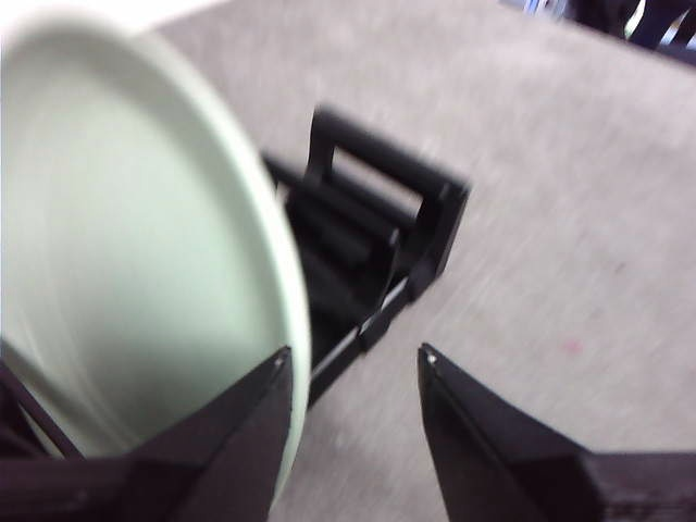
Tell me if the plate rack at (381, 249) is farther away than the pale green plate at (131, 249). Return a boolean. True
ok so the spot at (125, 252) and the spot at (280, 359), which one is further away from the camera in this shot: The spot at (125, 252).
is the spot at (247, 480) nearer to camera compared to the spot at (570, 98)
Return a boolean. True
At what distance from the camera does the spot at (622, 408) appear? 28.8 centimetres.
